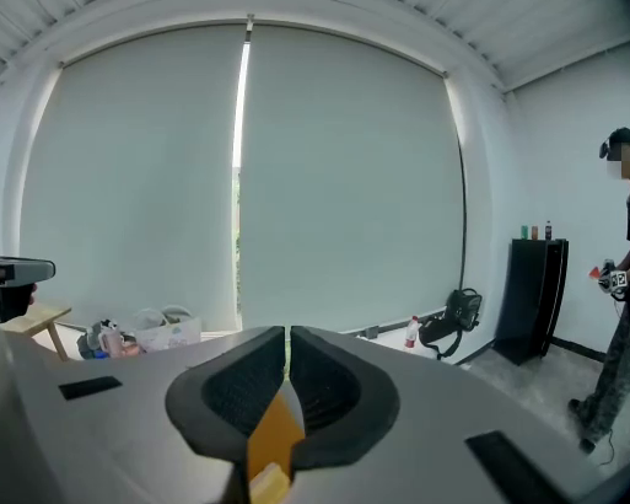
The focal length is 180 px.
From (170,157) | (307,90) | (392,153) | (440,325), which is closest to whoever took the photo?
(170,157)

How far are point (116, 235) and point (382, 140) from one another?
1.647 metres

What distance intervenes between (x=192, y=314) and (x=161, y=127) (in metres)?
1.049

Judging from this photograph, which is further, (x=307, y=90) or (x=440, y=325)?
(x=440, y=325)

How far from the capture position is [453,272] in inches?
52.65

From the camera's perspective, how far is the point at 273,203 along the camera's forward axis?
0.878m

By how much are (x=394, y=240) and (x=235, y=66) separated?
142.4 centimetres

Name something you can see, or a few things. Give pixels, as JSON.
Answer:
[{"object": "book", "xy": [267, 487]}, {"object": "black cabinet", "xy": [536, 298]}]

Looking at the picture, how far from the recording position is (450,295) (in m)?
1.355

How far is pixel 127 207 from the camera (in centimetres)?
66.9

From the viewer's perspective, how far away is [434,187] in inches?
46.34

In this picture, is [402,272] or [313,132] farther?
[402,272]

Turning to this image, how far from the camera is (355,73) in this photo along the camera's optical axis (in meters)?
0.913

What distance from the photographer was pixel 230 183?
83.7 cm

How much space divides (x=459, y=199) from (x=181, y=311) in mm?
2065

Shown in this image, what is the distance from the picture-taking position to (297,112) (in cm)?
85.0

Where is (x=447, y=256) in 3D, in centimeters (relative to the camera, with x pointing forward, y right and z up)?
(129.0, 100.7, -4.5)

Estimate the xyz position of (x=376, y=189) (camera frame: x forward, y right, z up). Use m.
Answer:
(1.038, 0.364, 0.355)
